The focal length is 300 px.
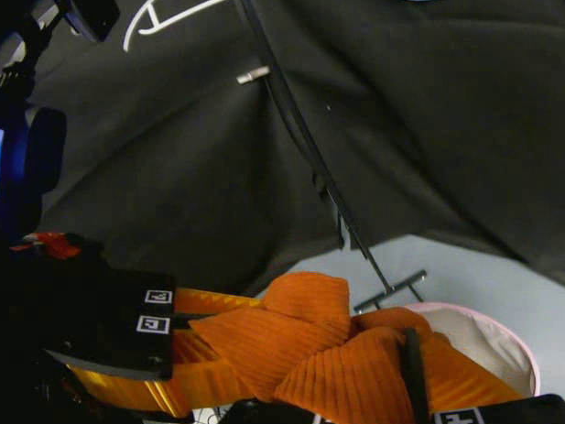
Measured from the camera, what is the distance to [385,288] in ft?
3.767

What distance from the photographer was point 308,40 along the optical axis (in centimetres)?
74.0

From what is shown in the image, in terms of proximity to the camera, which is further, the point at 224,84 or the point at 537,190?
the point at 224,84

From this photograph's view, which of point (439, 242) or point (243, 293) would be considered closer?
point (439, 242)

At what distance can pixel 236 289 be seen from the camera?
1508 millimetres

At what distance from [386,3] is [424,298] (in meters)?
1.168

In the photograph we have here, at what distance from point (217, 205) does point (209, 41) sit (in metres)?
0.671

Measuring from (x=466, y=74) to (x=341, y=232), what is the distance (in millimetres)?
1115

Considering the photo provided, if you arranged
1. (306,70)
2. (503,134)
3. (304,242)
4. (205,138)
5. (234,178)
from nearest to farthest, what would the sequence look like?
(503,134) → (306,70) → (205,138) → (234,178) → (304,242)

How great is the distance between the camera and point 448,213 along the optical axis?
0.985m

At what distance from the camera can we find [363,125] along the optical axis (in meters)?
0.892

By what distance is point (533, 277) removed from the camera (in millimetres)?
774

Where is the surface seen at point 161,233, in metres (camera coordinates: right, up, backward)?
(-0.538, -0.105, -1.195)

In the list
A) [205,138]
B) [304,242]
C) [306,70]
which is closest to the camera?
[306,70]

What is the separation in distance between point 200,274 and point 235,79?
984 mm

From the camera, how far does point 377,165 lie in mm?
999

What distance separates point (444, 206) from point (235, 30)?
3.355ft

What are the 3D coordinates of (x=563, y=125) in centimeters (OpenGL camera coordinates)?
(52.5, 20.0, -34.6)

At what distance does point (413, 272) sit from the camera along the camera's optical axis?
115.3 cm

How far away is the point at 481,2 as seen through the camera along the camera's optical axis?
30.7 cm

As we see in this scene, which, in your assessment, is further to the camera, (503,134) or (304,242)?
(304,242)

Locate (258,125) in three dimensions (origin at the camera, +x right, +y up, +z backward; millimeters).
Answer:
(-100, 336, -1002)

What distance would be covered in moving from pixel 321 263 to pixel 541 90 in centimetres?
135.2
